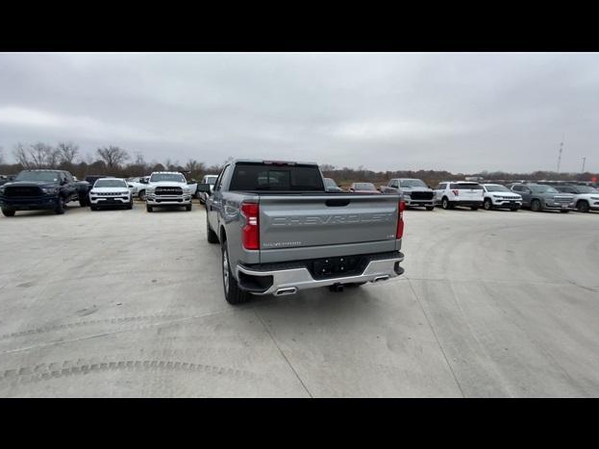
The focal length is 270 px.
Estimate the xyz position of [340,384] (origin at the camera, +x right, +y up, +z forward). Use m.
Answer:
(0.35, -1.34, 2.28)

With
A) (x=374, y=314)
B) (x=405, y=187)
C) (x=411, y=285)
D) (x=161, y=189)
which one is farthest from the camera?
(x=405, y=187)

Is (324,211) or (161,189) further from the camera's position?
(161,189)

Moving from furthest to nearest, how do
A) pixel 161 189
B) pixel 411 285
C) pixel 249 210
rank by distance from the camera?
pixel 161 189, pixel 411 285, pixel 249 210

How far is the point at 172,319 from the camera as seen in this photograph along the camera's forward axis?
3.29 metres

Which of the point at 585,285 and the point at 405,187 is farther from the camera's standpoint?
the point at 405,187

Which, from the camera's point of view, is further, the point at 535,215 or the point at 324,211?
the point at 535,215

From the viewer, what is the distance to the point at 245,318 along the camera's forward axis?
331 centimetres

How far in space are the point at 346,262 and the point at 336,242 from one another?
0.28m

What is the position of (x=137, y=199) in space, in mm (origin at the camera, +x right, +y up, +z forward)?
(-12530, 1921, 21058)

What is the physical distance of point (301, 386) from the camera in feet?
7.34

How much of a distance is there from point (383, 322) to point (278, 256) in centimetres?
160

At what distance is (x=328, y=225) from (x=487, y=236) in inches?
318

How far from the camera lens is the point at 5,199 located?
1065 centimetres

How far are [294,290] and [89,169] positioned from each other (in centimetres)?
7225

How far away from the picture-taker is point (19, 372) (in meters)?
2.34

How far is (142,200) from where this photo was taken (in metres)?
20.2

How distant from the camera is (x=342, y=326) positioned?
3194 millimetres

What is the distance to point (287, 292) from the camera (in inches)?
108

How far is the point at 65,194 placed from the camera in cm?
1270

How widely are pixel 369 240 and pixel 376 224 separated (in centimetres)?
21

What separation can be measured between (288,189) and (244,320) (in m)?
2.43

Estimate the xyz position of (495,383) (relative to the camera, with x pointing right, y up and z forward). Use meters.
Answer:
(1.67, -1.36, 2.32)
